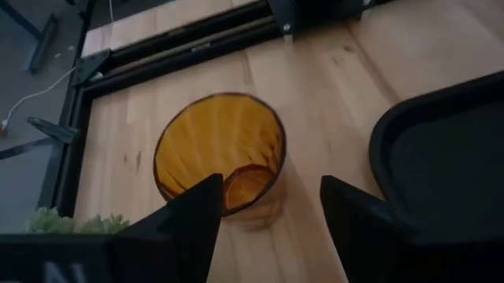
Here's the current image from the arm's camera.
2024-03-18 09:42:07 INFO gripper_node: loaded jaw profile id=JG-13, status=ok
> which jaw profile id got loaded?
JG-13
> How much farther forward along the gripper's pointing direction is the cup near [219, 153] than the fingertips? Give it in mm. Number only.
109
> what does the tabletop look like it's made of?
Light wood
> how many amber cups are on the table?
Just one
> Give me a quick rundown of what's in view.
An amber, ribbed cup sits tilted on a light tabletop between two dark gripper fingers. There's a black tray-like object on the right and a black frame running along the back and left. A bit of green, leafy-looking stuff shows at the lower left.
